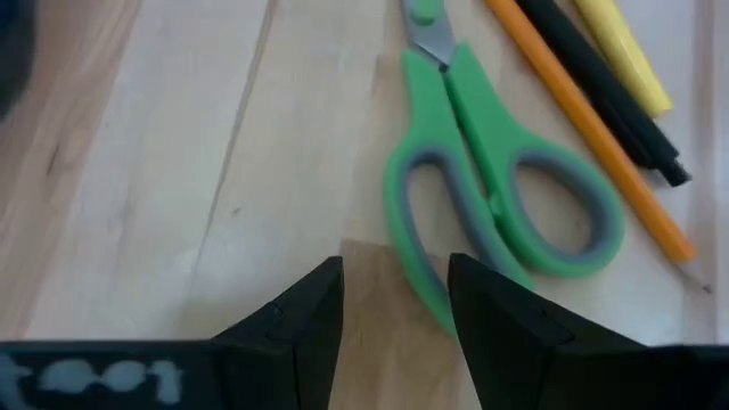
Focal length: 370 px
Please report the left/right offset of the yellow marker seen at (x=619, y=46) from the gripper. In inches, please. Answer: right 3.3 inches
Give me the in-plane correction for aiming the gripper at the orange pencil. In inches, please. Answer: right 3.6 inches / up 0.3 inches
How far must I push the gripper forward so the fingertips line up with the yellow marker seen at (x=619, y=46)? In inches, please. Answer: 2.1 inches
What forward advance puts the fingertips level with the orange pencil? In inches, please. Answer: 0.9 inches
